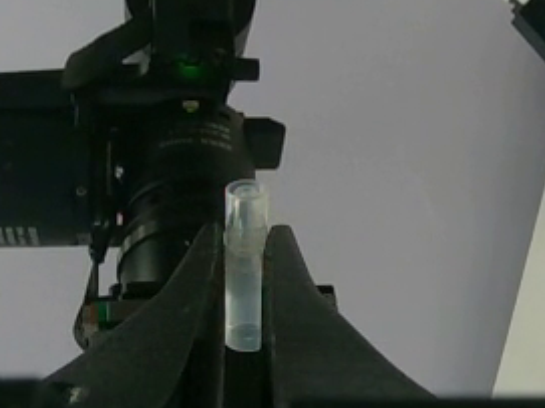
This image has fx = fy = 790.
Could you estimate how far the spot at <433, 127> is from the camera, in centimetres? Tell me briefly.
In camera coordinates, the spot at <433, 127> has a depth of 74.1 cm.

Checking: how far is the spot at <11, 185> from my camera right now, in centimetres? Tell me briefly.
Looking through the camera, the spot at <11, 185> is about 30.6 cm away.

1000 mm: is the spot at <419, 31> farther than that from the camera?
No.

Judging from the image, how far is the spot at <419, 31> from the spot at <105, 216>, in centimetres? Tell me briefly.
Measured point to point, the spot at <419, 31> and the spot at <105, 216> are 47.3 cm apart.

